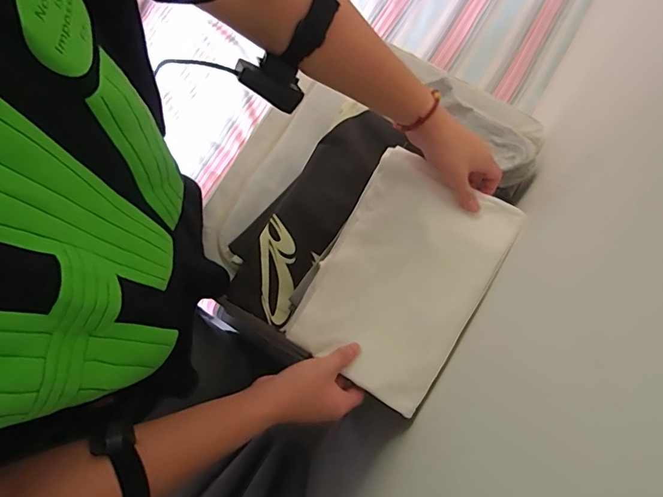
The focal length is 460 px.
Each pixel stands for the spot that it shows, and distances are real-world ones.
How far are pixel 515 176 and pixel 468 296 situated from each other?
0.698ft

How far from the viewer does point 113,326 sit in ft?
1.204

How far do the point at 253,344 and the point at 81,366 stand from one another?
0.725 m

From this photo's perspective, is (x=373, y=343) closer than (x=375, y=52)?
No

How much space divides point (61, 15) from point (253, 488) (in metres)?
0.678

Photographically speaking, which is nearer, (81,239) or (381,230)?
(81,239)

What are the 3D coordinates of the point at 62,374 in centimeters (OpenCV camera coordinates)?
(-18.8, 8.8, 31.9)

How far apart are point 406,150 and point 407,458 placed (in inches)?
21.18

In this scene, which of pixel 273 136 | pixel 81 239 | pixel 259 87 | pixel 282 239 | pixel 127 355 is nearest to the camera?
pixel 81 239

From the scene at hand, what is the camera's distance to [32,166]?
0.858ft

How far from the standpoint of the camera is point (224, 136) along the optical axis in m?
1.055

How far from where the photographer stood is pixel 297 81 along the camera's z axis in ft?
1.548

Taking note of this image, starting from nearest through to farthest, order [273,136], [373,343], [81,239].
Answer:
[81,239] < [373,343] < [273,136]

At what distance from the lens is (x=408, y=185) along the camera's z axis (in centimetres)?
58.0

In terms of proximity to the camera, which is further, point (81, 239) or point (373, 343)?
point (373, 343)

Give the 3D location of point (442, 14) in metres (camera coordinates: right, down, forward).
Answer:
(0.274, -0.582, 1.133)

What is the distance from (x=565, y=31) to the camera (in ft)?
4.534

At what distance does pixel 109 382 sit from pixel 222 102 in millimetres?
860

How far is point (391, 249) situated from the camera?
57.1 cm

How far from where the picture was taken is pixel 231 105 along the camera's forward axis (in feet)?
3.606

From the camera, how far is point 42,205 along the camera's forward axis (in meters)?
0.279

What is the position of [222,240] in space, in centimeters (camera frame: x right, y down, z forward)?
(-16.1, -1.2, 67.6)

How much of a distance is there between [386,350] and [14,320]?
38.0cm
